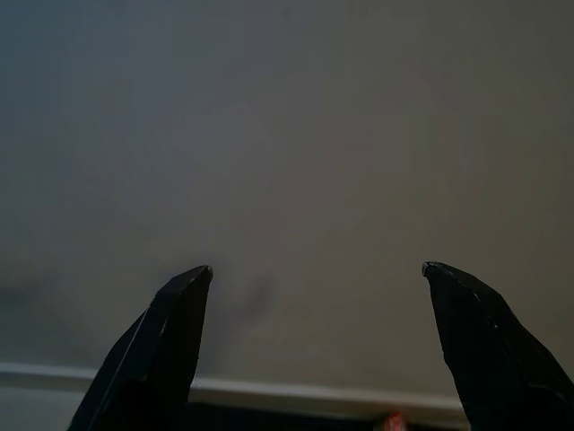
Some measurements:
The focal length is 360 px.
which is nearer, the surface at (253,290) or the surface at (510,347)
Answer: the surface at (510,347)
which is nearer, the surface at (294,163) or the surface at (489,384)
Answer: the surface at (489,384)
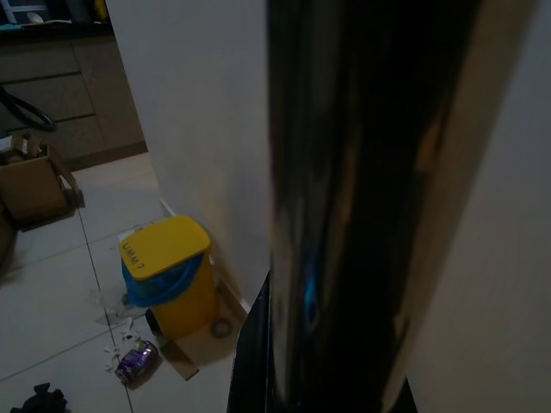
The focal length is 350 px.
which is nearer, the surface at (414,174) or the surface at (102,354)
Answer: the surface at (414,174)
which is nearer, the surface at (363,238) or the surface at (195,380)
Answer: the surface at (363,238)
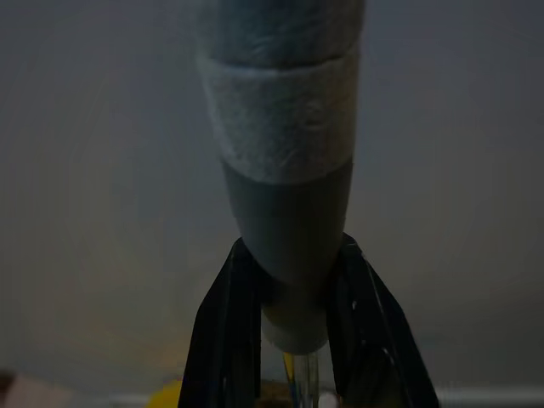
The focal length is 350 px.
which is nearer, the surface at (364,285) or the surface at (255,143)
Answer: the surface at (255,143)
